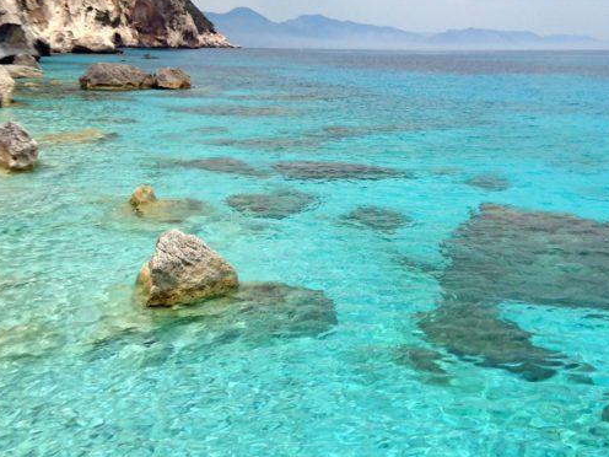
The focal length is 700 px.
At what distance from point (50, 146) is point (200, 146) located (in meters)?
4.01

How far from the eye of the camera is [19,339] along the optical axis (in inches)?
299

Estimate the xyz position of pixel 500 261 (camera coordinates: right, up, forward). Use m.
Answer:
(2.88, -0.48, 10.08)

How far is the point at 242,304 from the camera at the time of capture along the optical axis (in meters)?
8.57

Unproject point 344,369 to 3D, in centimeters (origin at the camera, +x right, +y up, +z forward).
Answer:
(41, -138, 700)

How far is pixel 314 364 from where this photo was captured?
710 cm

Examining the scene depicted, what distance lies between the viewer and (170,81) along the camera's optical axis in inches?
1563

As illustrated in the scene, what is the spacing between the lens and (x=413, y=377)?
6.77 meters

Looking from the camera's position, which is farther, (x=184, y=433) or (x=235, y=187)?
(x=235, y=187)

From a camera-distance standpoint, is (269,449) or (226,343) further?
(226,343)

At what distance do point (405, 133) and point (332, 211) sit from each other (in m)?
12.8

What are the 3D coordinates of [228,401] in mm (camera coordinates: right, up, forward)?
(-655, -1525, 6422)

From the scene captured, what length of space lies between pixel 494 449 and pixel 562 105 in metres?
35.6

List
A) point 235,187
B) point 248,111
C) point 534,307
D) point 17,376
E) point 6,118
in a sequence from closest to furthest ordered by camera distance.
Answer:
point 17,376 < point 534,307 < point 235,187 < point 6,118 < point 248,111

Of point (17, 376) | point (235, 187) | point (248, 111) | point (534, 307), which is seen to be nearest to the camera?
point (17, 376)

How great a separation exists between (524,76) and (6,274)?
66866 mm

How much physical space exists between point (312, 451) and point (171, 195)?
30.3 feet

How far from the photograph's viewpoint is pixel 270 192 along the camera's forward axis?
48.1 ft

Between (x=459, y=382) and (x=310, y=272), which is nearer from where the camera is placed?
(x=459, y=382)

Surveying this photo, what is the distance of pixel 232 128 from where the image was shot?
25.2 m

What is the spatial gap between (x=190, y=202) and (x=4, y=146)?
484cm

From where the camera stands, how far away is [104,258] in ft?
33.6

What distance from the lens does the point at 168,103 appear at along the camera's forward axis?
108 feet
